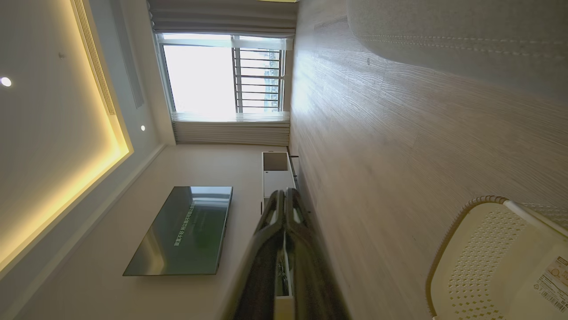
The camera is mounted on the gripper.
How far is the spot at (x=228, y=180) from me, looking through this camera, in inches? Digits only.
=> 104.7
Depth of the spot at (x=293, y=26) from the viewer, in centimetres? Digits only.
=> 286.8
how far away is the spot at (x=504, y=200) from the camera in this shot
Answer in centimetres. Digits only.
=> 30.9
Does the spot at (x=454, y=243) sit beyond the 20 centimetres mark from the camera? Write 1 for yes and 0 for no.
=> 1
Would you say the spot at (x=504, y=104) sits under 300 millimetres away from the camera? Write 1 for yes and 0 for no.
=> 0
